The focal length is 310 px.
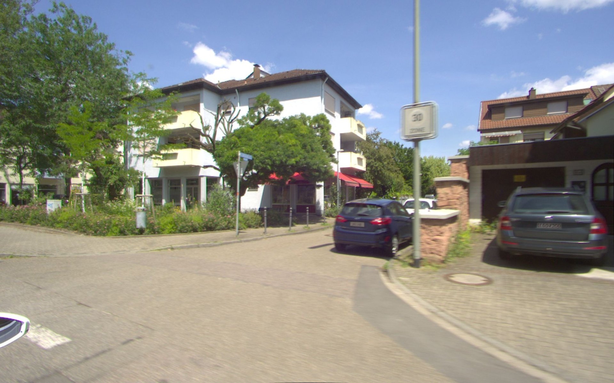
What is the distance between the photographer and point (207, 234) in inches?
475

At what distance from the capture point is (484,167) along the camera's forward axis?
1059cm

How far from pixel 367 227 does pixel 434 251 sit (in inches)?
73.2

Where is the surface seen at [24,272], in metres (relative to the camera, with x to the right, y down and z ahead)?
(-5.78, 1.47, 6.41)

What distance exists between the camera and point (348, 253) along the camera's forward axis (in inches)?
343

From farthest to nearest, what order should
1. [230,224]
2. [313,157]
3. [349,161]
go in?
[349,161], [313,157], [230,224]

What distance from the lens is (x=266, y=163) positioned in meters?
13.8

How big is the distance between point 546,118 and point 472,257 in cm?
2773

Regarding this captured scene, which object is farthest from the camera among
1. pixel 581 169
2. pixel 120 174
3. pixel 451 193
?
pixel 120 174

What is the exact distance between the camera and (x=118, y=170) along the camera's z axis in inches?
858

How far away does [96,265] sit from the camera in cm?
715

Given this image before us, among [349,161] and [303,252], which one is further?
[349,161]

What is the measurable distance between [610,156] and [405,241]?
5739mm

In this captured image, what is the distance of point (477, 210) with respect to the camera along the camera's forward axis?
10.7 m

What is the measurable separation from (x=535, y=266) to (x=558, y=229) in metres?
1.12

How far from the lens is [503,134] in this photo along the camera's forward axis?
92.0ft

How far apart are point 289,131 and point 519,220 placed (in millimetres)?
12393

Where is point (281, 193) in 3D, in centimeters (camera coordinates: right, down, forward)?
(-212, -30, 2594)

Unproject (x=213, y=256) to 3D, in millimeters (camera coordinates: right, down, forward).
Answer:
(-2468, 1495, 8278)

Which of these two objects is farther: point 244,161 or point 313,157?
point 313,157

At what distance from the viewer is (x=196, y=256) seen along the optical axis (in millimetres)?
8244

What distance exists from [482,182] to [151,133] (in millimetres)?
13057
